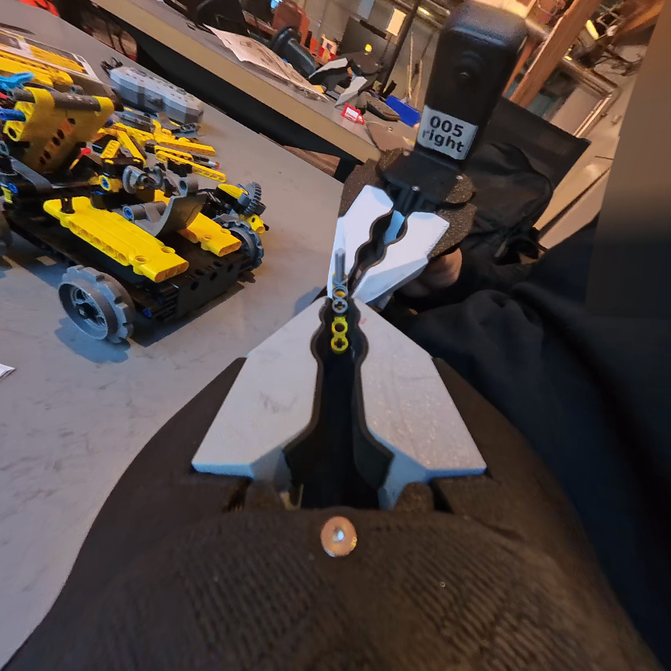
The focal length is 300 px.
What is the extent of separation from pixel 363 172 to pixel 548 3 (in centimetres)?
699.1

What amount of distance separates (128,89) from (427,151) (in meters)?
0.41

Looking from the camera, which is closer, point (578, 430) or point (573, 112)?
point (578, 430)

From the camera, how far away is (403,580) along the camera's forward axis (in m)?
0.05

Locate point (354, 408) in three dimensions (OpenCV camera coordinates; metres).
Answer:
(0.005, 0.020, 0.083)

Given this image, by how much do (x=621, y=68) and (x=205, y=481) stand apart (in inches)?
283.15

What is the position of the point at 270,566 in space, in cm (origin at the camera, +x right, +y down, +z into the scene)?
(-1.0, 3.6, 4.8)

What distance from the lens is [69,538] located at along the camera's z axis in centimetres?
10.7

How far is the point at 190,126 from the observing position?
0.40 m

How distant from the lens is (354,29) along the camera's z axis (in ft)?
15.59

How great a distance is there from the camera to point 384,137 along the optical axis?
0.58m

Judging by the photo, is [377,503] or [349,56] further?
[349,56]

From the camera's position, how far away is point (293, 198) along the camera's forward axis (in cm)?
41.0

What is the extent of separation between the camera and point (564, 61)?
444.5cm

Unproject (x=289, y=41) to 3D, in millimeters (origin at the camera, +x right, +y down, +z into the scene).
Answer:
(-110, -712, 704)

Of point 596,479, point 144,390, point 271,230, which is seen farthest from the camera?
point 271,230

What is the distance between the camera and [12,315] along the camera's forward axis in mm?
151

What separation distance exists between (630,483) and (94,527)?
0.17m

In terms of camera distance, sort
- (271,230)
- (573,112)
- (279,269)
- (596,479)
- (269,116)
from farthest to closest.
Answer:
(573,112), (269,116), (271,230), (279,269), (596,479)

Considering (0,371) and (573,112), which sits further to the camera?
(573,112)

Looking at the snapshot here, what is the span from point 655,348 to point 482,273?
183 mm

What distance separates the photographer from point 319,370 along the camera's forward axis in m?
0.09

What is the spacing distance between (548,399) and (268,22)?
4712 millimetres
